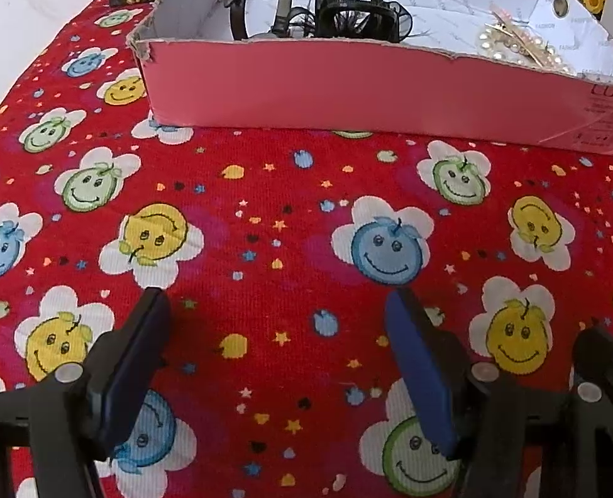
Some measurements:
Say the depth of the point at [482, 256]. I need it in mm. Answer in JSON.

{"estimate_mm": 138}

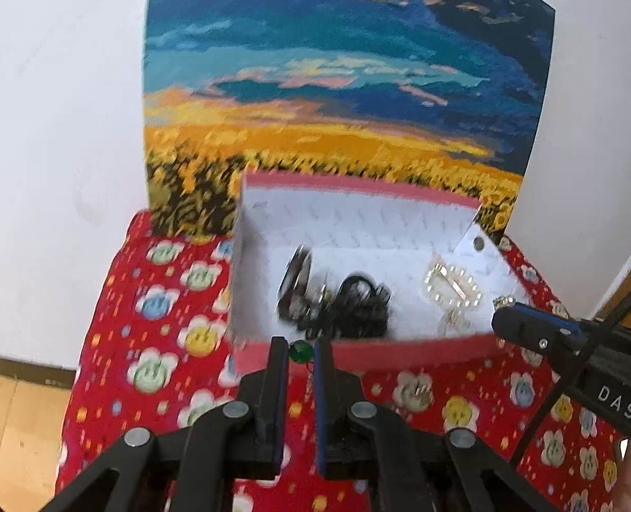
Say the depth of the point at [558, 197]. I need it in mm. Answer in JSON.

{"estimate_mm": 473}

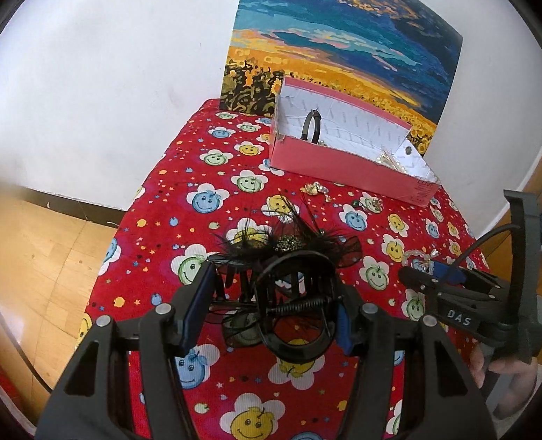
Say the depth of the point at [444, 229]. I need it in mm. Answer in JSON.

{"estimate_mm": 272}

